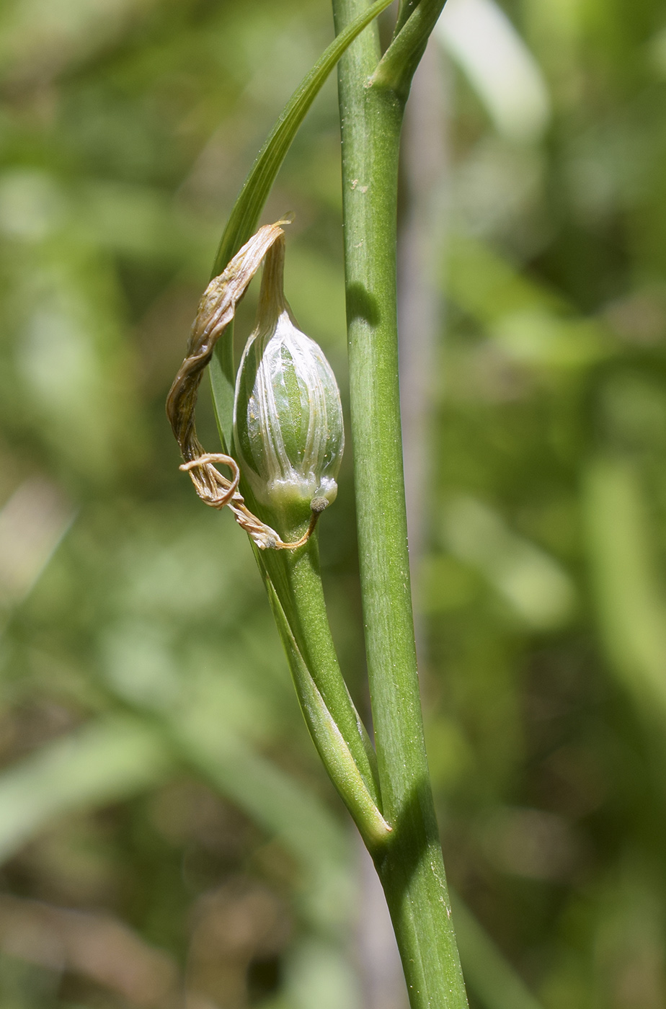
3D dist the spot at (325, 707) to the seed capsule seen at (287, 406) = 17 mm.
the thin green stalk seen at (320, 646) distance from the dried brown flower remnant seen at (191, 381) = 17 mm.
depth at the seed capsule = 76 mm.
depth at the spot at (325, 707) = 78 mm.
the dried brown flower remnant depth estimate = 77 mm.
Distance (the spot at (305, 581), the spot at (396, 859)) = 16 mm.
the thin green stalk seen at (320, 646) z distance from camera = 78 mm.
